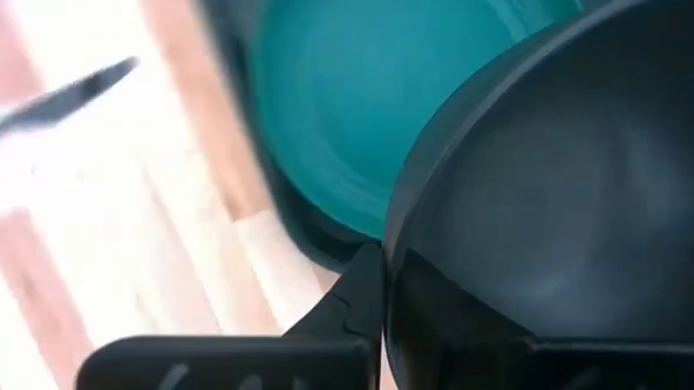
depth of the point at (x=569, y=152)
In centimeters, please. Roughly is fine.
Looking through the camera, the point at (x=569, y=152) is about 14 centimeters away.
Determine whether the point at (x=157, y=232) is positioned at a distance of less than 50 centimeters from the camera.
yes
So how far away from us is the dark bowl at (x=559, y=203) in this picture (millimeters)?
Measured from the camera, the dark bowl at (x=559, y=203) is 142 millimeters away.
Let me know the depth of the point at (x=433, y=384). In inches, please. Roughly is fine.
Seen from the camera, the point at (x=433, y=384) lies at a depth of 3 inches.
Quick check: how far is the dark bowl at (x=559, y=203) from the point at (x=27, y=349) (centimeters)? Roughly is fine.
The distance from the dark bowl at (x=559, y=203) to the point at (x=27, y=349) is 37 centimeters.
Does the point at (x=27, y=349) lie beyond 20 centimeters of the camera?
yes
